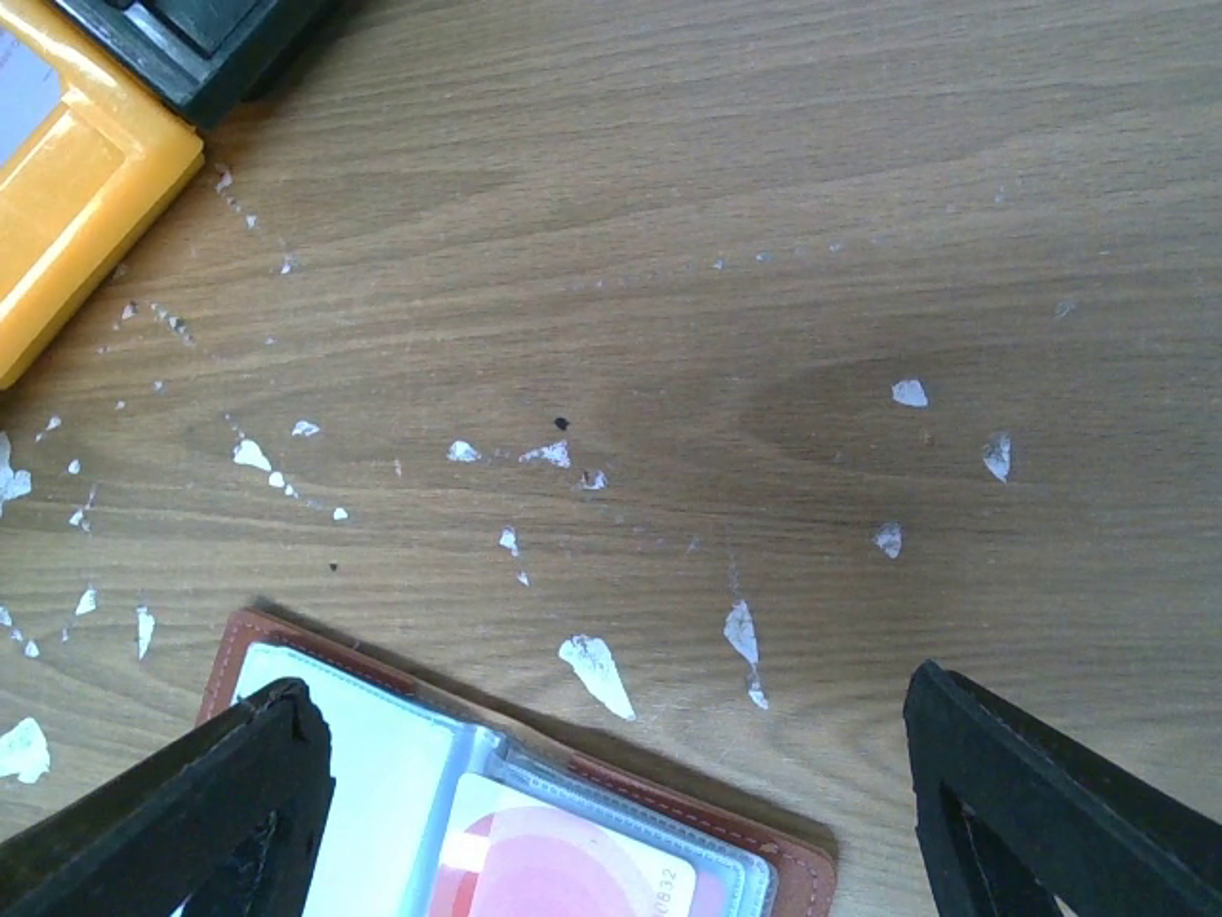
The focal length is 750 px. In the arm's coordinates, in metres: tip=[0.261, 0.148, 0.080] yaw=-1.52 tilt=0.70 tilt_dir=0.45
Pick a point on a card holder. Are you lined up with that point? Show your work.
Card holder: at (468, 812)
Where the gripper would land, going straight down: (718, 667)
Offset right in the image ≈ -0.052 m
Offset up in the image ≈ -0.029 m
Image right, in the arm's axes = (cos(yaw), sin(yaw)) = (cos(-1.52), sin(-1.52)) = (0.051, -0.999)
Image up, in the arm's axes = (-sin(yaw), cos(yaw)) = (0.999, 0.051)
Move = offset right × image right + offset up × image up = -0.052 × (0.051, -0.999) + (-0.029) × (0.999, 0.051) = (-0.032, 0.050) m
Goal = tip + move = (0.261, 0.148) + (-0.032, 0.050) = (0.229, 0.198) m
Distance to move = √((-0.032)² + 0.050²) = 0.059 m
Lined up (within 0.02 m)? 0.059 ≥ 0.02, so no
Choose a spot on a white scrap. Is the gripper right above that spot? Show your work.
White scrap: at (587, 654)
Where the gripper would land, going straight down: (718, 667)
Offset right in the image ≈ -0.030 m
Offset up in the image ≈ 0.003 m
Image right, in the arm's axes = (cos(yaw), sin(yaw)) = (cos(-1.52), sin(-1.52)) = (0.051, -0.999)
Image up, in the arm's axes = (-sin(yaw), cos(yaw)) = (0.999, 0.051)
Move = offset right × image right + offset up × image up = -0.030 × (0.051, -0.999) + 0.003 × (0.999, 0.051) = (0.001, 0.030) m
Goal = tip + move = (0.261, 0.148) + (0.001, 0.030) = (0.262, 0.178) m
Distance to move = √(0.001² + 0.030²) = 0.030 m
Lined up (within 0.02 m)? 0.030 ≥ 0.02, so no
